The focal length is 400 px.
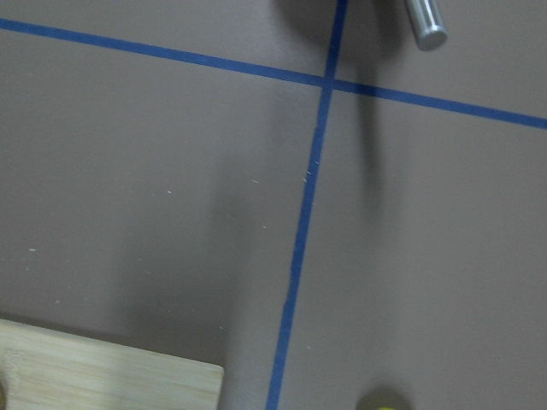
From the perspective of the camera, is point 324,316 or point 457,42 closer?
point 324,316

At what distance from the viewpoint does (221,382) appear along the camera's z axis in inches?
13.27

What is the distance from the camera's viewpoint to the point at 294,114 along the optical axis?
1.208 ft

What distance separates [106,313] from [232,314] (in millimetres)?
110

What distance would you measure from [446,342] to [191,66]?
0.341m

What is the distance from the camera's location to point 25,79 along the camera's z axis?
37.0 cm

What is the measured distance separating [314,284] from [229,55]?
22.8 cm

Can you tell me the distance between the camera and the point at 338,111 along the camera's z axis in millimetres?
369

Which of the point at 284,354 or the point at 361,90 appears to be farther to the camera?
the point at 361,90

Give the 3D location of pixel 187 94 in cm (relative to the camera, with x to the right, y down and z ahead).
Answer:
(-8.1, -10.2, 37.0)

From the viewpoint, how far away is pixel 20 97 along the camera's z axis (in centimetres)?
36.8

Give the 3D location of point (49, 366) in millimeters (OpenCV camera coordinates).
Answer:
(-188, 135, 328)

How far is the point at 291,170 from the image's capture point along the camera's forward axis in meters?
0.362

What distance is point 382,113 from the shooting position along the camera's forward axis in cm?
36.9

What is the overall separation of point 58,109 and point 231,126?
16.2cm

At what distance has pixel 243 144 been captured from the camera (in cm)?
36.5

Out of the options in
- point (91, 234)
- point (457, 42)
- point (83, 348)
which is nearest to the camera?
point (83, 348)

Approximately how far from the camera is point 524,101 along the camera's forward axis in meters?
0.372

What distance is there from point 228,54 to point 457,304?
310mm

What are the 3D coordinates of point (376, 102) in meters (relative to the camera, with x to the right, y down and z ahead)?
(0.095, -0.095, 0.370)

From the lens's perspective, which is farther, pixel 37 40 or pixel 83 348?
pixel 37 40

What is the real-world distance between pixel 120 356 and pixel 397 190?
0.916 ft

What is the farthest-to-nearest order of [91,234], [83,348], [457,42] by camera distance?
[457,42] → [91,234] → [83,348]
